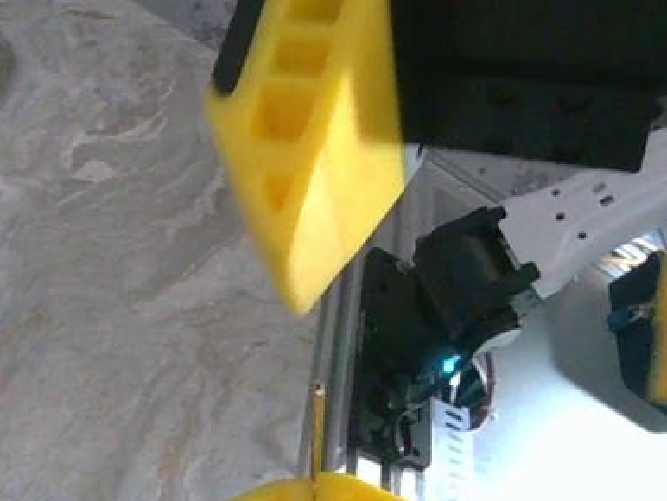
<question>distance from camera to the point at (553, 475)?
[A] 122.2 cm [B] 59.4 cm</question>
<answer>[B] 59.4 cm</answer>
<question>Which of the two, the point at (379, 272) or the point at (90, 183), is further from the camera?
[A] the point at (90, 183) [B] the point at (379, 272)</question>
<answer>[B] the point at (379, 272)</answer>
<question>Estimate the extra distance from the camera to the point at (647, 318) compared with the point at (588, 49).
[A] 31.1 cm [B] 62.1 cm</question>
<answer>[B] 62.1 cm</answer>
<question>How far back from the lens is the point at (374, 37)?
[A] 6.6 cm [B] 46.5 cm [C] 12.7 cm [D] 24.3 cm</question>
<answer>[C] 12.7 cm</answer>
